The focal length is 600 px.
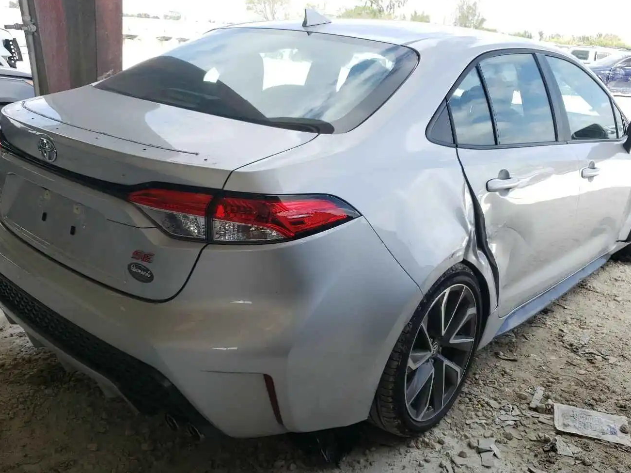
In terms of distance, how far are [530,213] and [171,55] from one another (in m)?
1.65

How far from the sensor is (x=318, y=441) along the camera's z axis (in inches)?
81.2

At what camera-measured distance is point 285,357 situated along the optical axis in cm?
161

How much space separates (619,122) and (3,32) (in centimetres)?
695

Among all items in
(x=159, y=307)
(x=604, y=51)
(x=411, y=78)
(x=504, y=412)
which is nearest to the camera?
(x=159, y=307)

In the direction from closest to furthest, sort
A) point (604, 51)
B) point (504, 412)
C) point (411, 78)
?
point (411, 78), point (504, 412), point (604, 51)

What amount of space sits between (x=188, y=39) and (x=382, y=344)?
1.72m

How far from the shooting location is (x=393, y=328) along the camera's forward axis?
1.85m

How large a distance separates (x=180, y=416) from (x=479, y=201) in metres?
1.28

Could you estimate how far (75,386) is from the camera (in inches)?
96.7

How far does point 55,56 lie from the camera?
440 centimetres

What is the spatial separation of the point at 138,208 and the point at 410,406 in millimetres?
1188

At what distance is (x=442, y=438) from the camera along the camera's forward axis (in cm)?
231

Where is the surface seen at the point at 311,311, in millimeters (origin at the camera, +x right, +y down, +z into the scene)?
(-10, 202, 1605)

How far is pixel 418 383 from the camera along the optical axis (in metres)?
2.15

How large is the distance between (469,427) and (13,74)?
5.06 meters

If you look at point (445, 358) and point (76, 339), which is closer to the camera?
point (76, 339)

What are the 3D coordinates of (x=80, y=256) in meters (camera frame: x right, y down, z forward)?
(-0.70, 0.06, 1.77)

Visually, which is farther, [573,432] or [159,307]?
[573,432]

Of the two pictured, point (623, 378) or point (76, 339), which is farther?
point (623, 378)

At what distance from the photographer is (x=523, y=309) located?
281 centimetres

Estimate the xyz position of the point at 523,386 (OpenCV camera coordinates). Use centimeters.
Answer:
(95, 69, 271)

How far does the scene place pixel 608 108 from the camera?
339 cm
